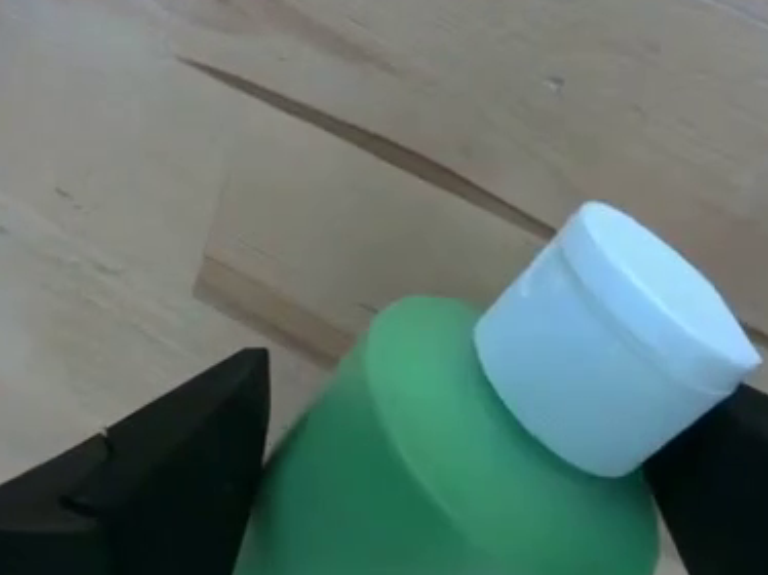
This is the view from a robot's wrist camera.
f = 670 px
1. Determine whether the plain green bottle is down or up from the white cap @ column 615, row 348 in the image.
down
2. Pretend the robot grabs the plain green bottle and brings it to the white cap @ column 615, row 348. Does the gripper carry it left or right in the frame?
right
